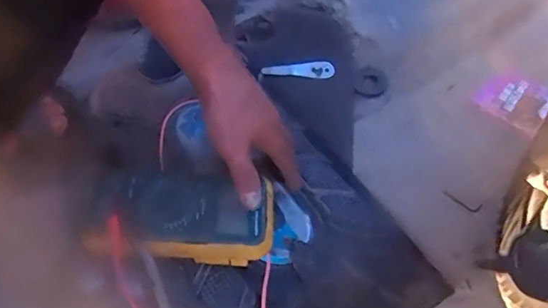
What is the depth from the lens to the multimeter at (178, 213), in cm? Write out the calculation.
Edges: (90, 211), (274, 224)
True size across the line of sight ≈ 19.1 cm
Apparent size = sqrt((274 - 90)^2 + (224 - 211)^2) = 184 px
Focal length ≈ 480 px
Distance from the camera = focal length * true size / apparent size = 480 * 19.1 / 184 = 49.8 cm
